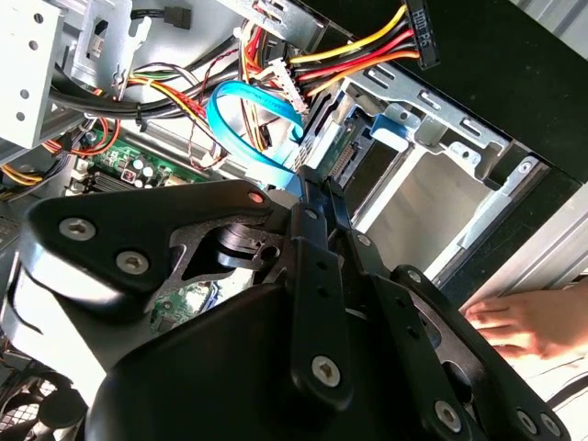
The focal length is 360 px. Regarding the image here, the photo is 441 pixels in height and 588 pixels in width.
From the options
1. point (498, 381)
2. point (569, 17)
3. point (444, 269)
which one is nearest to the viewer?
point (498, 381)

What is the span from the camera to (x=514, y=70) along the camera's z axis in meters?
0.13

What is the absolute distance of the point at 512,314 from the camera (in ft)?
1.25

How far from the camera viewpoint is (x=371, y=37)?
0.12 m

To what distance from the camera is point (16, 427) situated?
12.20 inches

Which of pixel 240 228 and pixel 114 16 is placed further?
pixel 114 16

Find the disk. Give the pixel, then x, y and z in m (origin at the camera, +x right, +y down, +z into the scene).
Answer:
[410, 207], at (0.088, -0.009, 0.273)

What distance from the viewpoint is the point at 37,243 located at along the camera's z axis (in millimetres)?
66

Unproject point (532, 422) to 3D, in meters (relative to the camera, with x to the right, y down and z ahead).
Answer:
(0.053, 0.045, 0.080)

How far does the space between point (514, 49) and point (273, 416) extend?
144 mm

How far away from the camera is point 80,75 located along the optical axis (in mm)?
236

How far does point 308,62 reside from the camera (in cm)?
13.2

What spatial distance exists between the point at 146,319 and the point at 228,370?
0.02m

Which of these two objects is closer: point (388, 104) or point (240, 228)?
point (240, 228)

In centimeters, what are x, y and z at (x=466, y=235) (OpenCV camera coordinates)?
(8.4, 0.8, 17.6)

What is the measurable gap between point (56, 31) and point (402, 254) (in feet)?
0.74

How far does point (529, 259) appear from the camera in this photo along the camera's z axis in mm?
395

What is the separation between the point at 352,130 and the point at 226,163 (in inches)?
7.04
